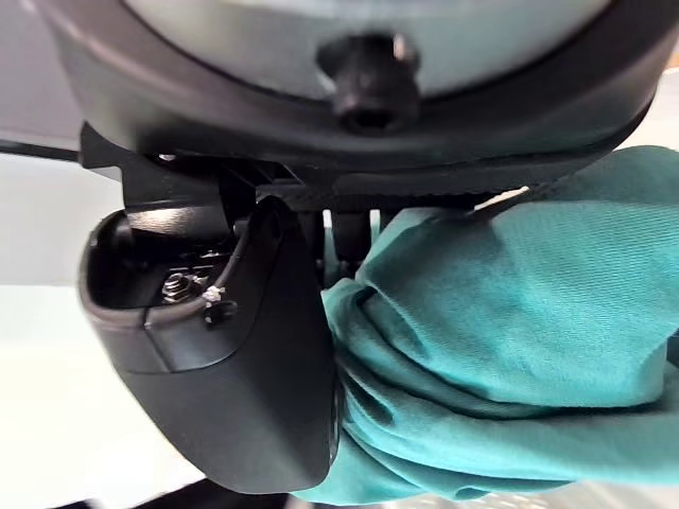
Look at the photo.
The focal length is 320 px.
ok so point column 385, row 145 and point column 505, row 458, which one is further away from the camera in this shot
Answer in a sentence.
From the camera's viewpoint, the farther of point column 385, row 145 and point column 505, row 458 is point column 505, row 458.

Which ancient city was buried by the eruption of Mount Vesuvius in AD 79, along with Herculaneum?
Pompeii

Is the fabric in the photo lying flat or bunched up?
The fabric is bunched up, with many folds and creases.

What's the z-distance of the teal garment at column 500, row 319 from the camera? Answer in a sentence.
From the viewpoint of this photo, the teal garment at column 500, row 319 is 0.075 m away.

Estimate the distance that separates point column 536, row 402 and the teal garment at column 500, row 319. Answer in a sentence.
The distance of point column 536, row 402 from the teal garment at column 500, row 319 is about 0.025 m.

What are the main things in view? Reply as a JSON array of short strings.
["black gripper parts", "teal cloth", "metal screws"]

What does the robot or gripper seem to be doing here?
It seems to be handling a piece of cloth, perhaps to move or fold it.

